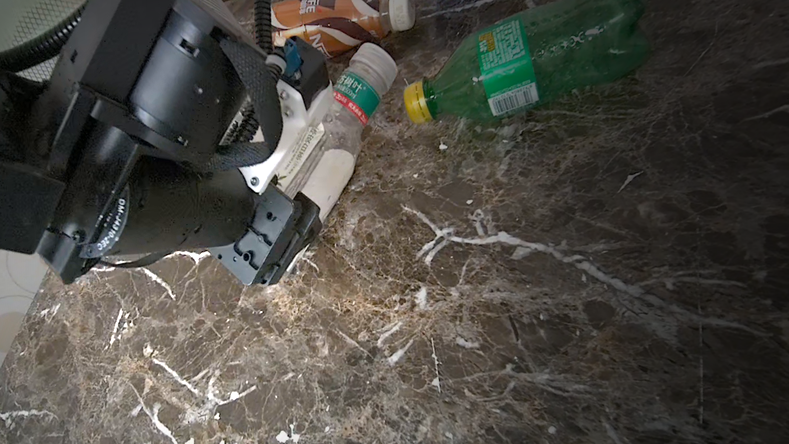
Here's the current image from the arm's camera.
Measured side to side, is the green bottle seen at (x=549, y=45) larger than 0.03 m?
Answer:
Yes.
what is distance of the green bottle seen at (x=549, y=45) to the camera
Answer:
About 0.284 m.
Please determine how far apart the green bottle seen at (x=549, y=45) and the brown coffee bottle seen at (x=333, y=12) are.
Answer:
About 0.229 m apart.
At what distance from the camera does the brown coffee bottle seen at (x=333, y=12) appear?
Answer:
Roughly 0.435 m.
